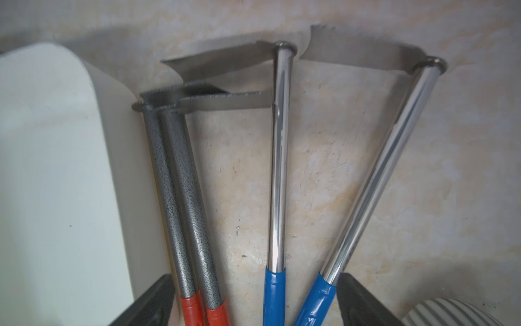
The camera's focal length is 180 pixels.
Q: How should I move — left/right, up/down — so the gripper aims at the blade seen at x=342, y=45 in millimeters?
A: Right by 85mm, up by 111mm
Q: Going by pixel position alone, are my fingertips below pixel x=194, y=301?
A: No
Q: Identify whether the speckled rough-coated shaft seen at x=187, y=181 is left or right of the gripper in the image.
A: Left
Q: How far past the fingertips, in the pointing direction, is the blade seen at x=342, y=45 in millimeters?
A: 158mm
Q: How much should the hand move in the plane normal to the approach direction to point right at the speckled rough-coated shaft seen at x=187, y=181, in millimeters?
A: Left by 85mm, down by 21mm
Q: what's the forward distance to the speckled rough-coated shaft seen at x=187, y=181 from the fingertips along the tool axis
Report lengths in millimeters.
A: 126mm
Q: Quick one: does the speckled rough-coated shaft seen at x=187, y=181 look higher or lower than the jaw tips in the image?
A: Higher
